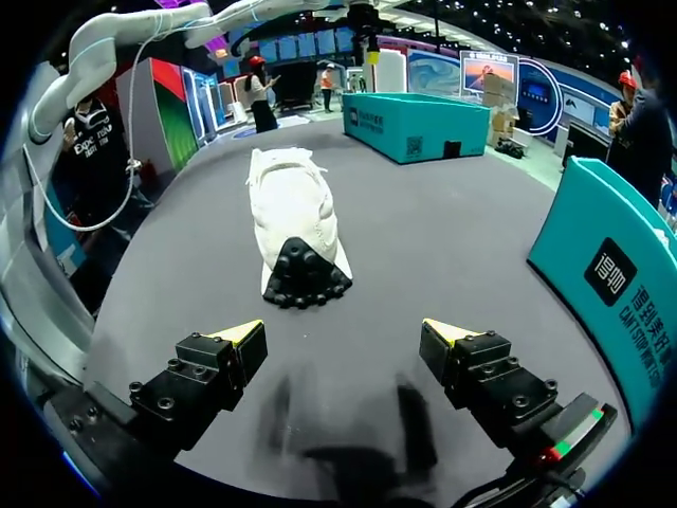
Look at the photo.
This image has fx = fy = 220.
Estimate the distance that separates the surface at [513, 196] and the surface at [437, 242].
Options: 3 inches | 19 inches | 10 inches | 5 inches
10 inches
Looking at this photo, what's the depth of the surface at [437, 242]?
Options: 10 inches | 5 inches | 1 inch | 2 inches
10 inches
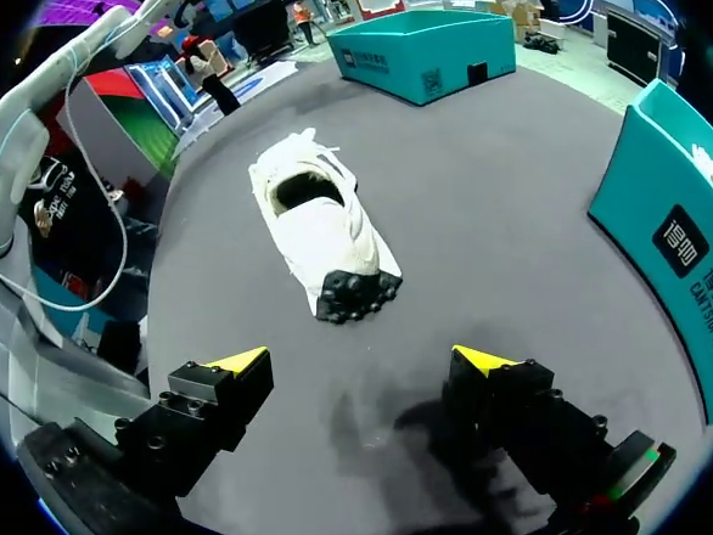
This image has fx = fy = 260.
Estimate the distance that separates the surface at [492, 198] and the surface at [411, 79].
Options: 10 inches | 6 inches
10 inches
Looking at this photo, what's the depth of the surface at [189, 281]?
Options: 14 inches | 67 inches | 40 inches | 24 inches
14 inches
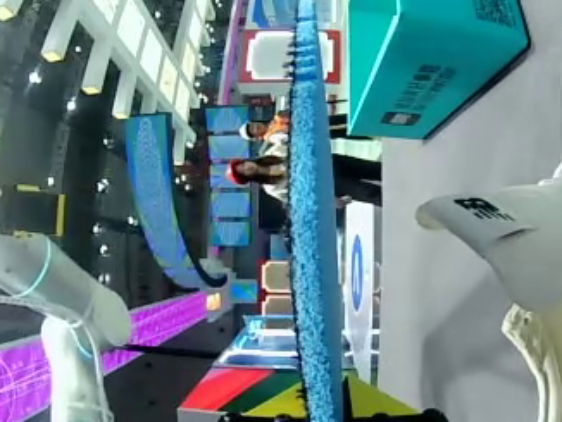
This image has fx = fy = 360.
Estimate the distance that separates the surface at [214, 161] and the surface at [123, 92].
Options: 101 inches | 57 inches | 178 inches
101 inches
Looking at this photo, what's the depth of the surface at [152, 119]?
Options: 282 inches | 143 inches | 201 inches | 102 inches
282 inches
